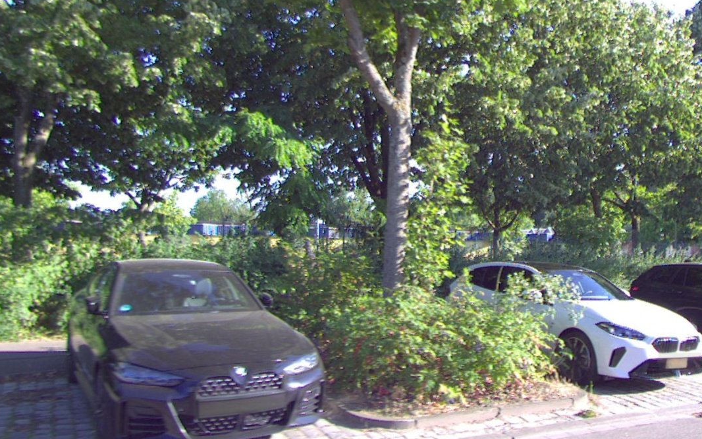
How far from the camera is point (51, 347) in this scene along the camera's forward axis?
31.6 ft

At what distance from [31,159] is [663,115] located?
16257 millimetres

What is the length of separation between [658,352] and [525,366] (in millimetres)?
1680

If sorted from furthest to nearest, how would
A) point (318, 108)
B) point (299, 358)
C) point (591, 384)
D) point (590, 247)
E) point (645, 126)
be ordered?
point (645, 126), point (590, 247), point (318, 108), point (591, 384), point (299, 358)

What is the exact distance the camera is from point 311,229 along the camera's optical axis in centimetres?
1363

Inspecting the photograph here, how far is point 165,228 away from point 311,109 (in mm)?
4247

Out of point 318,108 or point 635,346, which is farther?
point 318,108

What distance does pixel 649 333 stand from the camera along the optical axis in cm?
754

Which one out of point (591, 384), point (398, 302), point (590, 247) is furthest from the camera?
point (590, 247)

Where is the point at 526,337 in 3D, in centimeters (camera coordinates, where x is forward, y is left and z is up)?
(714, -199, -129)

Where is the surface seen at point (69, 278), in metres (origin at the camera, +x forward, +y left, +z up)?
(12.18, 5.07, -1.05)

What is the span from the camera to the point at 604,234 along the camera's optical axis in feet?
58.0

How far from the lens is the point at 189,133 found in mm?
12826

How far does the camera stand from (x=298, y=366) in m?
5.61

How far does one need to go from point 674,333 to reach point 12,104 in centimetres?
1716

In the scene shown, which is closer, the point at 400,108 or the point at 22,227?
the point at 400,108

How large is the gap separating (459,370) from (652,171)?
53.8 feet

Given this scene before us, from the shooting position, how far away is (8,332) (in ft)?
34.7

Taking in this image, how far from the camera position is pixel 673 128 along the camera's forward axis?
18.1 meters

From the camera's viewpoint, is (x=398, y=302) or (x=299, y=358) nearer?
(x=299, y=358)

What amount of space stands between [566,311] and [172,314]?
4.96 meters

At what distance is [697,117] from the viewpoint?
18.7 metres

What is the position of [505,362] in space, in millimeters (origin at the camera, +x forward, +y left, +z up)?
(6563, -1615, -1423)
